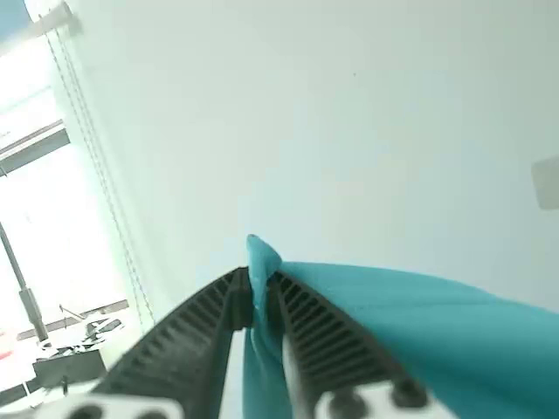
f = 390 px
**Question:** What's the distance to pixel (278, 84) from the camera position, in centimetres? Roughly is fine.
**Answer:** 54 centimetres

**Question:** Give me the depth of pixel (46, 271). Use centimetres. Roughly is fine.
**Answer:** 108 centimetres

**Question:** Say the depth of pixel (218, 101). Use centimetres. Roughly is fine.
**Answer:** 56 centimetres

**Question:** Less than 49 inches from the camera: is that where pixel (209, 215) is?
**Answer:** yes

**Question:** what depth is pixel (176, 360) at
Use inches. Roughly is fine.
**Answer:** 3 inches

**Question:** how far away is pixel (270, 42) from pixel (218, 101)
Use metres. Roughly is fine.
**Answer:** 0.11 metres

